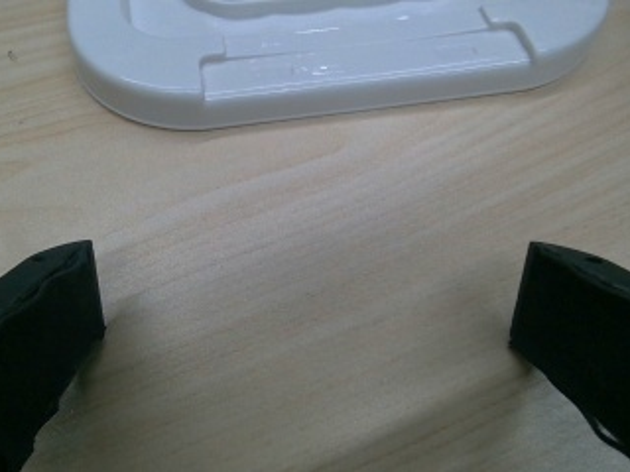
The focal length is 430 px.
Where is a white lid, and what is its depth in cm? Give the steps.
Pixel: (323, 67)
Endpoints: (77, 64), (577, 64)
Size in the image = 577 - 77 = 500 px
True size ~ 14.6 cm
Distance = focal length * true size / size in the image = 430 * 14.6 / 500 = 12.6 cm
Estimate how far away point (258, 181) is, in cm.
11.5
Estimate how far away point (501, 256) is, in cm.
10.5
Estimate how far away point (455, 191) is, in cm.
11.3
